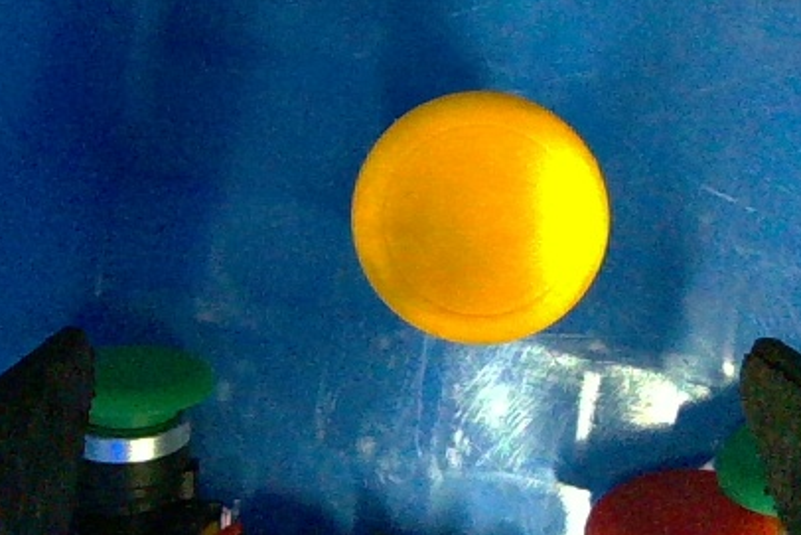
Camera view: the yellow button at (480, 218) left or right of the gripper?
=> Right.
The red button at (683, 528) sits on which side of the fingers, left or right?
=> Right.
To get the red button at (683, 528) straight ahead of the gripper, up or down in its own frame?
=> Down.
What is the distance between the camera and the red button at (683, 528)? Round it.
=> Approximately 16 centimeters.
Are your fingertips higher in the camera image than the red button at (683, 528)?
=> Yes.
